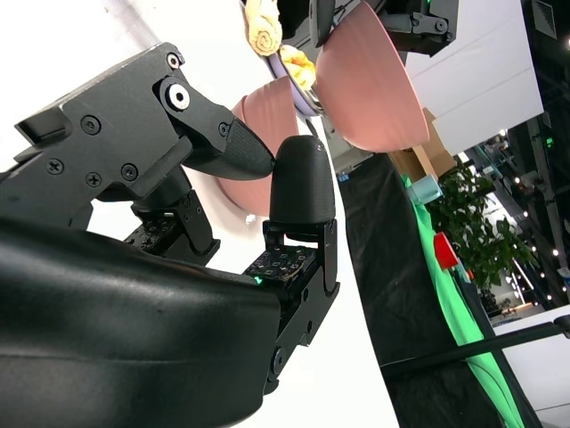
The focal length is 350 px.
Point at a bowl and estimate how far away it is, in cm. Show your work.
Location: (362, 86)
Edges: (336, 27), (392, 151)
Size in pixels = √((392 − 336)² + (151 − 27)²) = 136 px
Actual size ≈ 10.7 cm
Depth = focal length × actual size ÷ size in pixels = 350 × 10.7 ÷ 136 = 27.5 cm
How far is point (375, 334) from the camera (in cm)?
83.6
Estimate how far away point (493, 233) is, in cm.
337.8
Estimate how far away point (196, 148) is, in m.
0.100
